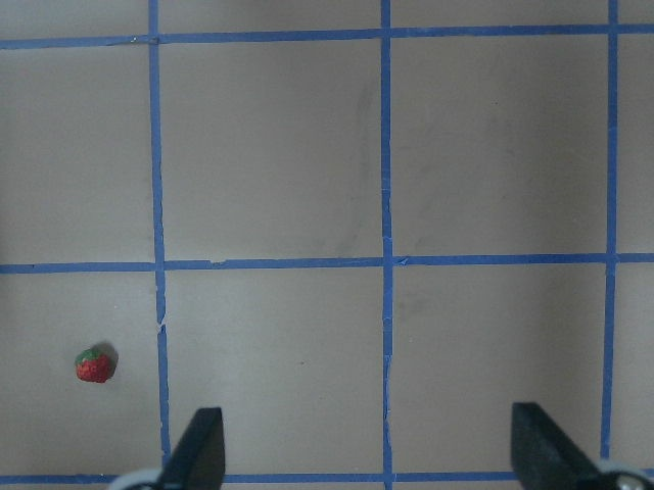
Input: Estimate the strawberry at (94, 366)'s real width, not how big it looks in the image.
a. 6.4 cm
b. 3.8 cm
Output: b. 3.8 cm
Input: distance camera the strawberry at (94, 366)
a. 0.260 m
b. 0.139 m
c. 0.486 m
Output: c. 0.486 m
